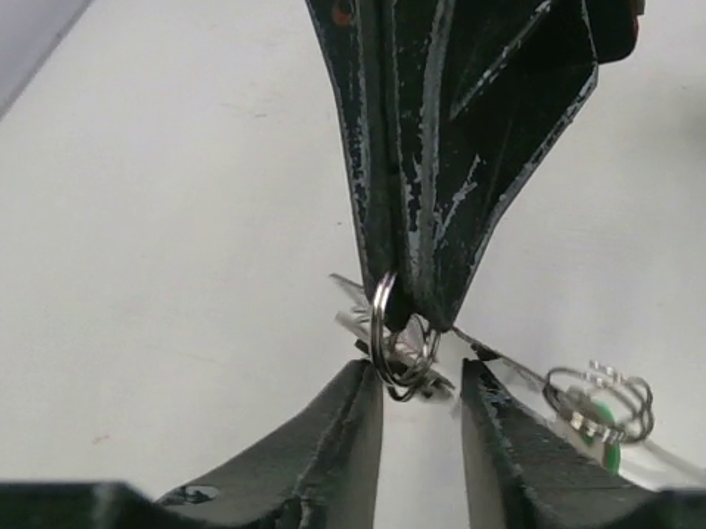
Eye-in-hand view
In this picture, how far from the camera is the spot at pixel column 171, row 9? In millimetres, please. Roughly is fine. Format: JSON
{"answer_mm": 757}
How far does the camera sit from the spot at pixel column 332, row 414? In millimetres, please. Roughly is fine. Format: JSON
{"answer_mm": 105}
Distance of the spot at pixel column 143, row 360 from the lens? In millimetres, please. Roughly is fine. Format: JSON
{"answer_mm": 508}
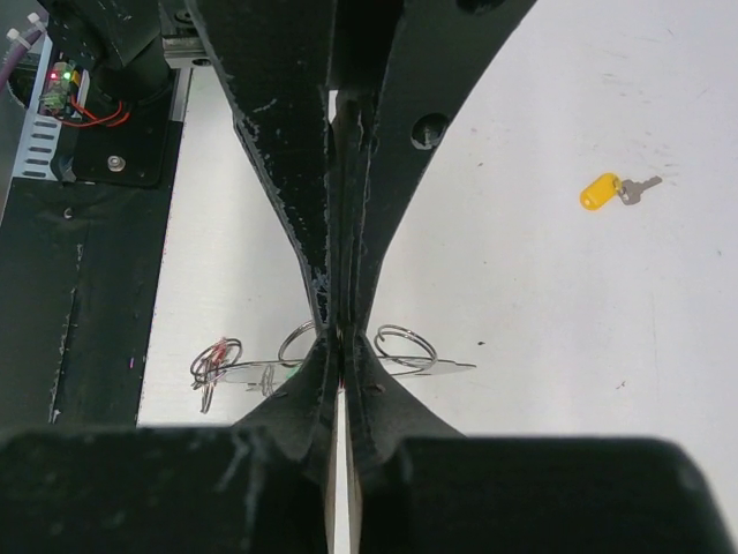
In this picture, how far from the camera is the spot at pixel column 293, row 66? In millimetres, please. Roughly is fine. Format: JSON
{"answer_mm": 86}
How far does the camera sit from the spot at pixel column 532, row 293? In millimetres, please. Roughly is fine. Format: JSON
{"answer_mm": 459}
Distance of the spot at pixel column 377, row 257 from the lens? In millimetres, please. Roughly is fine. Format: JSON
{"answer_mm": 135}
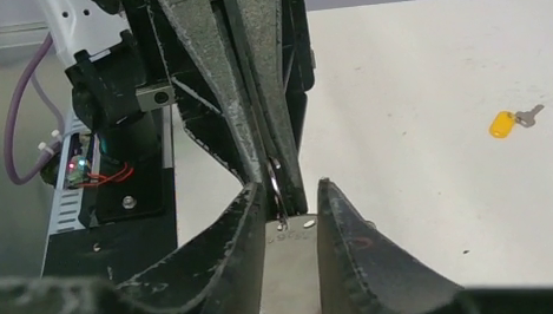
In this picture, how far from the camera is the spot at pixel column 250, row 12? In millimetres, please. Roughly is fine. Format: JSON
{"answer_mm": 173}
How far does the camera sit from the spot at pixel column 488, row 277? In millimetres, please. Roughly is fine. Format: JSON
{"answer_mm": 477}
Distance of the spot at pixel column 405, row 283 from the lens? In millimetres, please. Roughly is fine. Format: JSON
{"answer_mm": 77}
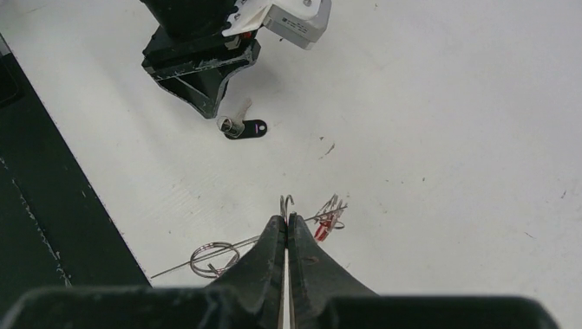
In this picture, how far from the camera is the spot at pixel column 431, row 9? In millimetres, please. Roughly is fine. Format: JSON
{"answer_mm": 502}
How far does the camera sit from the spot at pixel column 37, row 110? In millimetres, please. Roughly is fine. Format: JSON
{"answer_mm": 422}
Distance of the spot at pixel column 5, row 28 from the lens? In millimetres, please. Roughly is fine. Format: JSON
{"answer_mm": 456}
